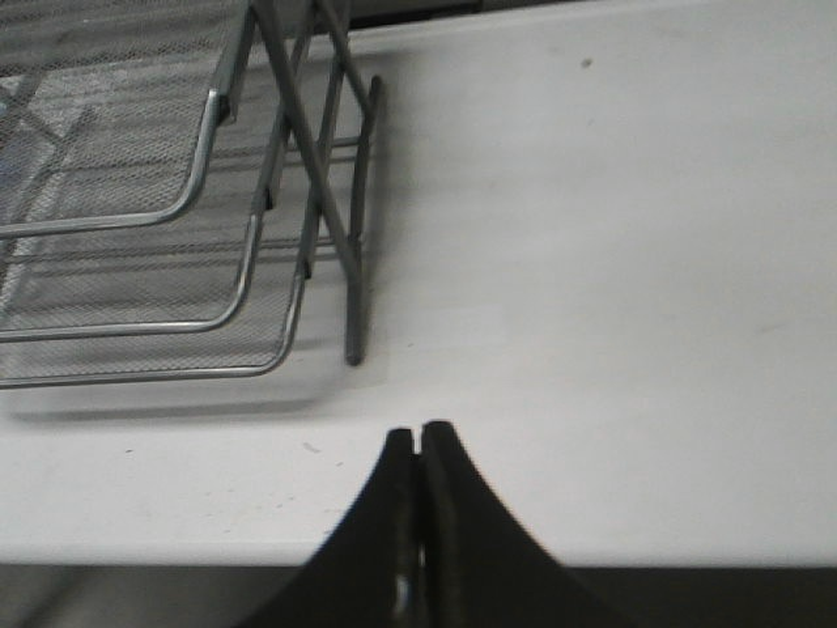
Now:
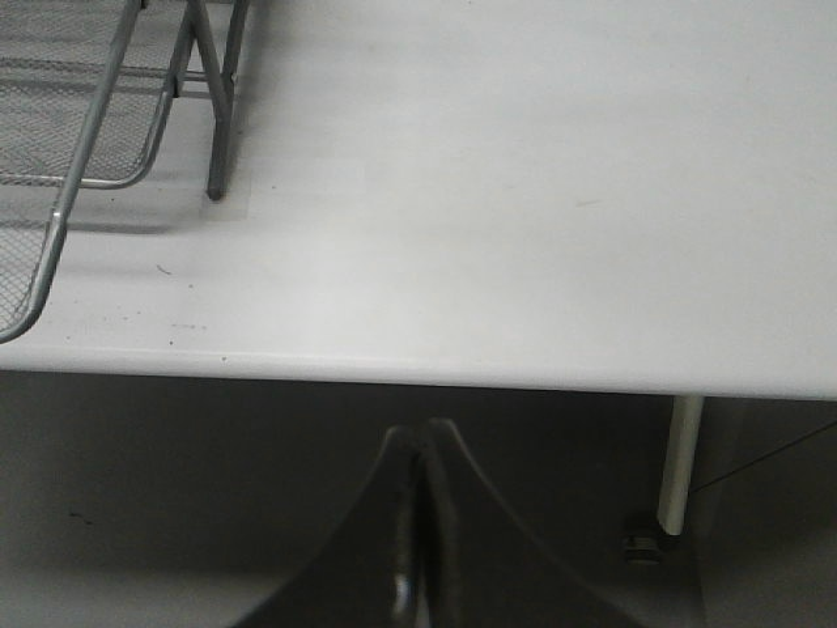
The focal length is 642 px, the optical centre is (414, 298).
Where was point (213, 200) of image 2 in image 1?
[353, 366]
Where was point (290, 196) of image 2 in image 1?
[429, 353]
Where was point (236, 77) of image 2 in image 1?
[362, 237]
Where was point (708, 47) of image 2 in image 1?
out of view
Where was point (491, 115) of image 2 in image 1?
[631, 237]
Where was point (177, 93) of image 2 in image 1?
[312, 274]
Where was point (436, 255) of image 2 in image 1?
[595, 405]
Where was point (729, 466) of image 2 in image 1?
out of view
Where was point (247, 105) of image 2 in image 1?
[376, 261]
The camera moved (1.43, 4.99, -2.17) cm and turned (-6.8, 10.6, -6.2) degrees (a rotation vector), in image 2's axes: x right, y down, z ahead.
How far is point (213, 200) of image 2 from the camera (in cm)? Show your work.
Same point in image 1: (353, 366)
Lens distortion: small
With the camera's turn undone = (353, 366) rotated by (6.8, -10.6, 6.2) degrees = (227, 277)
Disparity in y = 277 - 200 = 77 px
Pixels from centre = 277 - 298 = -21 px
Depth = (focal length * move down - pixels from centre * move ahead) / disparity = (642 * 4.99 - (-21) * (-2.17)) / 77 = (3203.58 - 45.57) / 77 = 3158.01 / 77 = 41.0 cm
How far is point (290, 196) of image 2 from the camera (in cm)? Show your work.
Same point in image 1: (429, 353)
Lens distortion: small
With the camera's turn undone = (429, 353) rotated by (6.8, -10.6, 6.2) degrees = (308, 272)
Disparity in y = 272 - 196 = 76 px
Pixels from centre = 272 - 298 = -26 px
Depth = (focal length * move down - pixels from centre * move ahead) / disparity = (642 * 4.99 - (-26) * (-2.17)) / 76 = (3203.58 - 56.42) / 76 = 3147.16 / 76 = 41.4 cm
